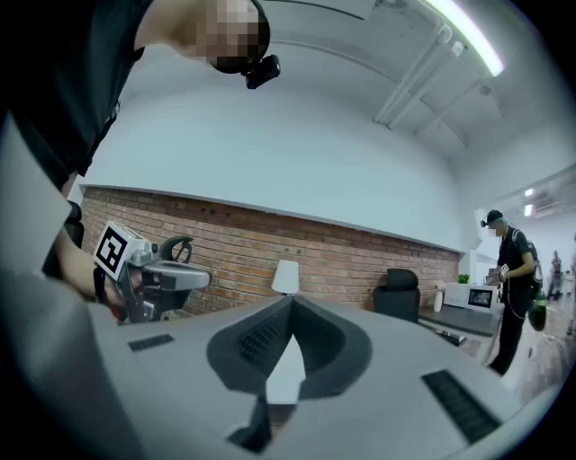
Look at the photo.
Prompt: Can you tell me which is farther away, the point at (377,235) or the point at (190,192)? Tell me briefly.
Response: The point at (377,235) sits farther back.

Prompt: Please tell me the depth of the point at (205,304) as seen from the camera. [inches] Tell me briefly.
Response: It's about 30.5 in away.

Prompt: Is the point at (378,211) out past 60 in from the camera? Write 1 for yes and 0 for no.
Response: 0

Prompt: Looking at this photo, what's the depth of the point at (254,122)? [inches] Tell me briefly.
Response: Depth: 36.2 in.

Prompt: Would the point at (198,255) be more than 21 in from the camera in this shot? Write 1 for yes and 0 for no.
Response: 1

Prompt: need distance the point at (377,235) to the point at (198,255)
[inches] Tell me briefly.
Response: Looks like 55.1 in.

